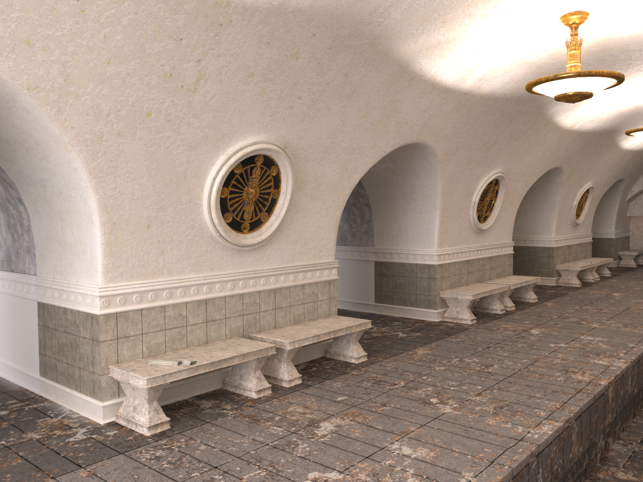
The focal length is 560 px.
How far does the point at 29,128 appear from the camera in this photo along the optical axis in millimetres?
4469

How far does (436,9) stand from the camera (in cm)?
553

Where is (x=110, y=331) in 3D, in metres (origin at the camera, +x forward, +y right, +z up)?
(4.98, -1.88, -0.81)

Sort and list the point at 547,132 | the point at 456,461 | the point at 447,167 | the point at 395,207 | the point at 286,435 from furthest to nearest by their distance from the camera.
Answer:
the point at 547,132, the point at 395,207, the point at 447,167, the point at 286,435, the point at 456,461

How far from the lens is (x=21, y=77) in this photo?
154 inches

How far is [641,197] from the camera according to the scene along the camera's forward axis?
63.2 feet

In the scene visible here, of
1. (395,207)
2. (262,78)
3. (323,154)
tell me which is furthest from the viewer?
(395,207)

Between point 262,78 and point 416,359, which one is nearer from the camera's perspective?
point 262,78

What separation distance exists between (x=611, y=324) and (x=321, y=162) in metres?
5.77

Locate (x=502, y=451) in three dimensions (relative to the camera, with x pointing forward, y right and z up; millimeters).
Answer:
(4283, 1388, -1620)

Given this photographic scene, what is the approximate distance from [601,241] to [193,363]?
17.5m

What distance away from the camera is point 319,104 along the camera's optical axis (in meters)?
6.05

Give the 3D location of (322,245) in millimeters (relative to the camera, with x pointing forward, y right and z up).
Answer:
(7152, 12, -52)

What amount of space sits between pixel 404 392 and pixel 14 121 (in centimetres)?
435

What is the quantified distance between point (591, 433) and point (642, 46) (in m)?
5.03

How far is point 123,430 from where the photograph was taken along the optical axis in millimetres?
4768

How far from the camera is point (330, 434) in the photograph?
4644 mm

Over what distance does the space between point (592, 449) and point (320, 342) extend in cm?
332

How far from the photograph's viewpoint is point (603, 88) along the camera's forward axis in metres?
6.08

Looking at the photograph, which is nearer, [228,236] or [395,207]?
[228,236]

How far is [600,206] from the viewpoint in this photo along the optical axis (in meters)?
18.7

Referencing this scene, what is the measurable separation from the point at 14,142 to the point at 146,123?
46.9 inches

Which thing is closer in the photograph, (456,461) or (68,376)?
(456,461)
